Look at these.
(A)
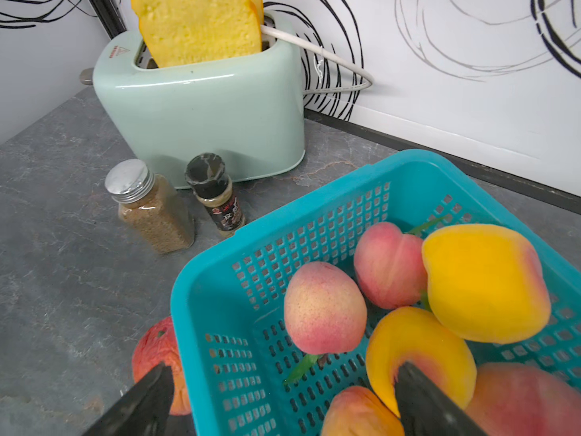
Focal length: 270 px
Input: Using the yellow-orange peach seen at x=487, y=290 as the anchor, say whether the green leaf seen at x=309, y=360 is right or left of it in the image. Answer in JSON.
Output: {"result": "left"}
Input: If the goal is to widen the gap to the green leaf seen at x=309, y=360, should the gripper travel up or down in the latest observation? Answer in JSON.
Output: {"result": "up"}
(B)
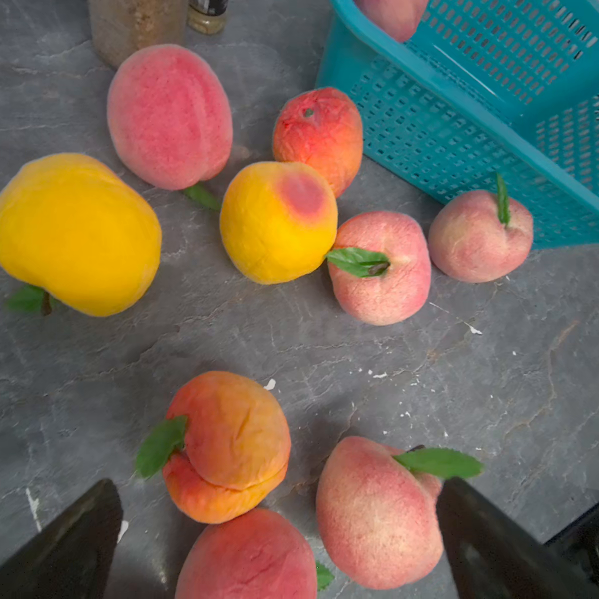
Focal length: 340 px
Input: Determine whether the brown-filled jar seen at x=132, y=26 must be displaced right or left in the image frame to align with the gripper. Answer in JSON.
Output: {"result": "right"}
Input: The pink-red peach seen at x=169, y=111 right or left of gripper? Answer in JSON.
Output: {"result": "left"}
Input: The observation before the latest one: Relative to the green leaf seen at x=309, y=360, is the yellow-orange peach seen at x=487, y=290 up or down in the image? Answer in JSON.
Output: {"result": "up"}
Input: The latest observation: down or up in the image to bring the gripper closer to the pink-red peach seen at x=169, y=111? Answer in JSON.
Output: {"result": "up"}
